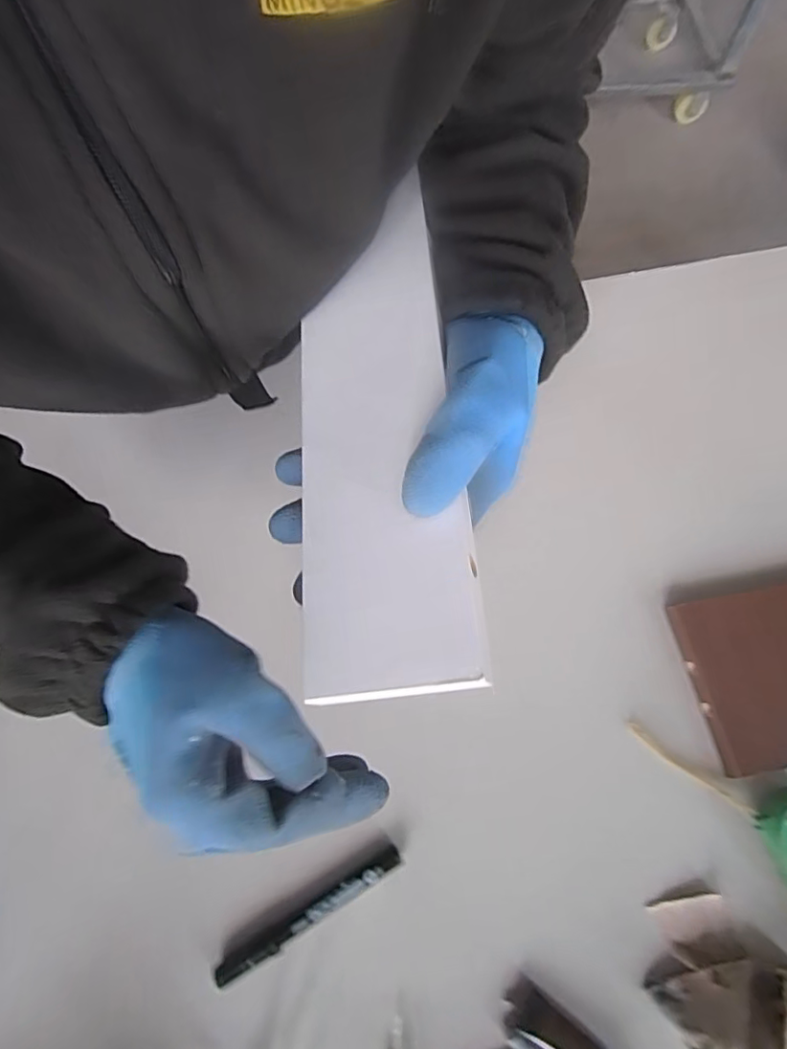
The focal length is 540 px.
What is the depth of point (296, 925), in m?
0.368
